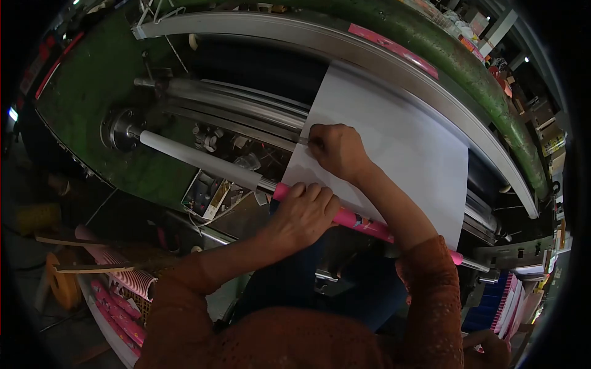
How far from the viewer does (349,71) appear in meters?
0.357

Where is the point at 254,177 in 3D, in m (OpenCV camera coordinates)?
(-0.056, -0.016, 0.296)

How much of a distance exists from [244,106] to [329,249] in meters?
0.771

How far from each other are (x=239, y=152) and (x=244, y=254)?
2.584ft

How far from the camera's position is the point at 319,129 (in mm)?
285

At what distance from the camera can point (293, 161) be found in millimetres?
338

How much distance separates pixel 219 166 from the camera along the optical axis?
29.9 cm

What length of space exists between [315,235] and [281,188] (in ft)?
0.294

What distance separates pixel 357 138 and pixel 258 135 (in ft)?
0.607

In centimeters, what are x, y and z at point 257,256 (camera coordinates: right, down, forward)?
(-4.8, 10.3, 26.7)

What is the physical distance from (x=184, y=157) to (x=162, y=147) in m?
0.063

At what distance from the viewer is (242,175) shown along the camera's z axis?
29.7 centimetres

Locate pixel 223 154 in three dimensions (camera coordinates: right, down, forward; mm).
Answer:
(-355, -181, 964)

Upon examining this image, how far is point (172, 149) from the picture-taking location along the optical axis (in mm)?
306

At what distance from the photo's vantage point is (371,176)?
24.7cm

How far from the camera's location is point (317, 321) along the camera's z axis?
24.4 cm

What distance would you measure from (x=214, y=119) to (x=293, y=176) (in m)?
0.206

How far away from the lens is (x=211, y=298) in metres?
1.012
